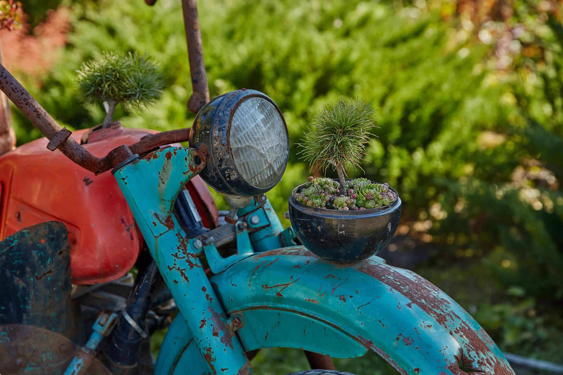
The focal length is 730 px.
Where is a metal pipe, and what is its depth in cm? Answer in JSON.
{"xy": [135, 313], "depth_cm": 140.5}
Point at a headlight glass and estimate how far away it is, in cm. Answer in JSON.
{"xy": [259, 141], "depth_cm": 123.8}
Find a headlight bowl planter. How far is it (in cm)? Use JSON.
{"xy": [343, 229], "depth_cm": 114.4}
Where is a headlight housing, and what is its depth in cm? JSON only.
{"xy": [242, 142], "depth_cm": 121.7}
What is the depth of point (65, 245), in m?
1.35
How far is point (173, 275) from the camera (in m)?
1.27
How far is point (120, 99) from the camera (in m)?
1.42
